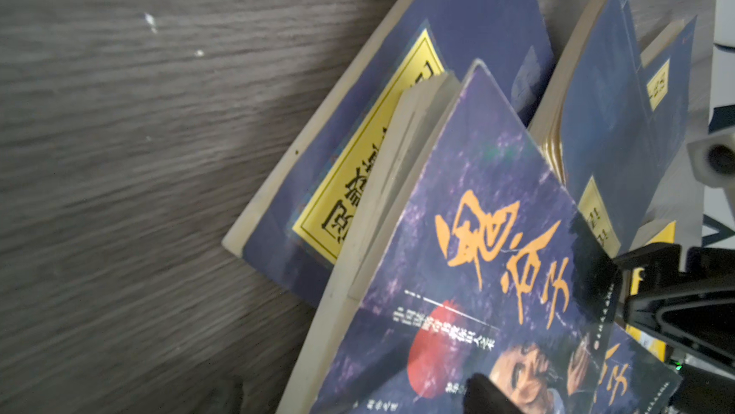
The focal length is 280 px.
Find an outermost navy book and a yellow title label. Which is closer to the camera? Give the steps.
Outermost navy book: pixel (493, 289), depth: about 12.3 cm
Yellow title label: pixel (323, 222), depth: about 10.1 cm
Depths: 10.1 < 12.3
Closer: yellow title label
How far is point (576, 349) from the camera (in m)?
0.179
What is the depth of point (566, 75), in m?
0.164
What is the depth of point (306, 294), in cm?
10.2
